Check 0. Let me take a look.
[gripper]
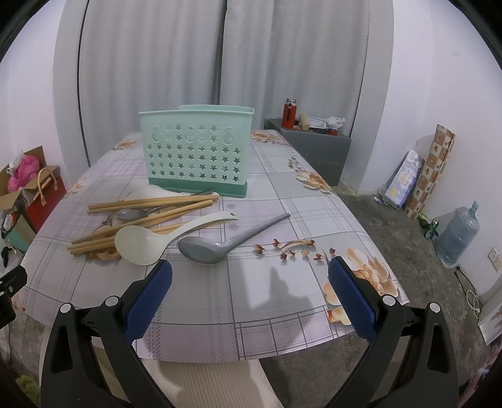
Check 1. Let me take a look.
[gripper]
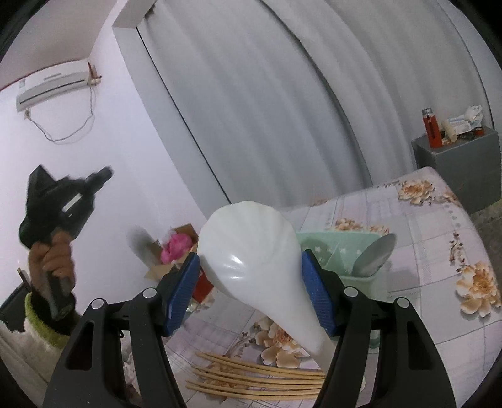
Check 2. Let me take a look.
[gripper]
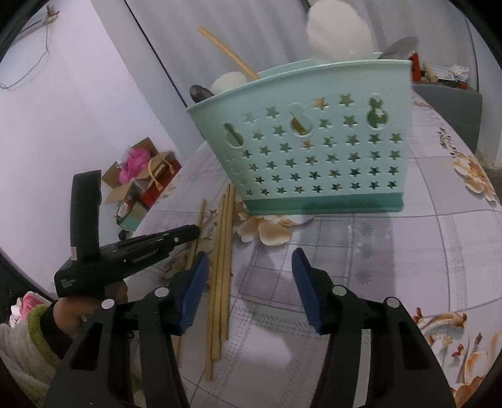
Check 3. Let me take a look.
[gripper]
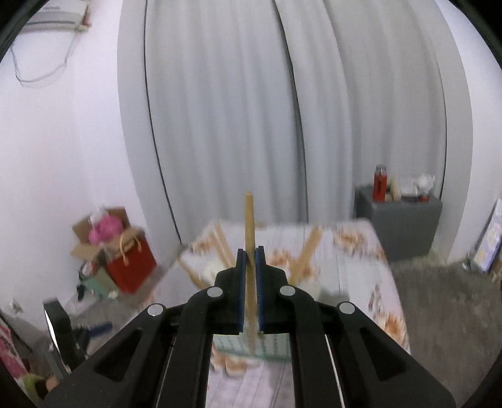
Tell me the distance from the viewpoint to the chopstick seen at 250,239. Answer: ~14 cm
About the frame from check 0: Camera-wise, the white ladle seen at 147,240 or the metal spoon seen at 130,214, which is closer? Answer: the white ladle
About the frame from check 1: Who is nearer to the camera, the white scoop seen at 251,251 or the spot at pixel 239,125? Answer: the white scoop seen at 251,251
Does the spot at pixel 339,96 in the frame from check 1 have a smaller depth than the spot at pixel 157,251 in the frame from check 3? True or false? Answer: true
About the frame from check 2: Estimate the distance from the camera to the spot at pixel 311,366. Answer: ~10 cm
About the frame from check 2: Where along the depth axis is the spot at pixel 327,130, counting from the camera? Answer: ~13 cm
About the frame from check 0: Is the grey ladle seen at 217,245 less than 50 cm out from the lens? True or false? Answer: true
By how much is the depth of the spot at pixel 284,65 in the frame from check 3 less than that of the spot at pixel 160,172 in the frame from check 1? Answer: 40 cm
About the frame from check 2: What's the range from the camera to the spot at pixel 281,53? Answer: ~76 cm
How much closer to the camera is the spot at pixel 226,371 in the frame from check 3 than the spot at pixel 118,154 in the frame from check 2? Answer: 104 cm
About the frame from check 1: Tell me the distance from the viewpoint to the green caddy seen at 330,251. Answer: ~20 cm
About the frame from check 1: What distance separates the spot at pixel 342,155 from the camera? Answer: ~96 cm
